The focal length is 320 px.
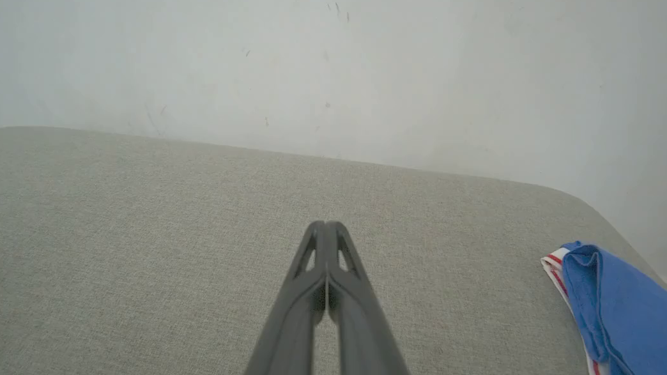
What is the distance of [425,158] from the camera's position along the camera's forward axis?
2.134 feet

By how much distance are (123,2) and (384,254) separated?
0.66m

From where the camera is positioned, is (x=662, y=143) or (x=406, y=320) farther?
(x=662, y=143)

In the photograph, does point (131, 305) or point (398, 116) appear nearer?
point (131, 305)

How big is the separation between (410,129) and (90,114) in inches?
28.40

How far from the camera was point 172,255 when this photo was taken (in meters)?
0.28

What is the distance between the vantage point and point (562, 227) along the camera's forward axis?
0.39 metres

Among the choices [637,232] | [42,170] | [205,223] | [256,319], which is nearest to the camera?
[256,319]

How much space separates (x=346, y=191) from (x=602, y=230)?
33.7cm

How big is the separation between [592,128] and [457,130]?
0.772 feet

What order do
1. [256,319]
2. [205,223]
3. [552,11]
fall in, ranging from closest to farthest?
[256,319] < [205,223] < [552,11]

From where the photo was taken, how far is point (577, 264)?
0.933 ft

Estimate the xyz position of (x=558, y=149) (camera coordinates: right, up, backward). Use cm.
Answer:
(42.5, 7.3, -60.0)

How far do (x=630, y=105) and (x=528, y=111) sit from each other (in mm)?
168

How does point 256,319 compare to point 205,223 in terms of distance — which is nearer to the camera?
point 256,319

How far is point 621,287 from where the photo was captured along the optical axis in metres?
0.25

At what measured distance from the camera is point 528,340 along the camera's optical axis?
0.24m

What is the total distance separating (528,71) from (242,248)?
1.792 ft

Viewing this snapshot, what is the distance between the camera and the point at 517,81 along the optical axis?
21.88 inches

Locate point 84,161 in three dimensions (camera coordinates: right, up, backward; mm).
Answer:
(-350, 36, -437)

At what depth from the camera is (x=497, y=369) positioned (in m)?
0.22

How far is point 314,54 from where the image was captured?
58.6 cm

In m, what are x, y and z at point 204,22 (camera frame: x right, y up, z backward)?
(-0.233, 0.297, -0.587)
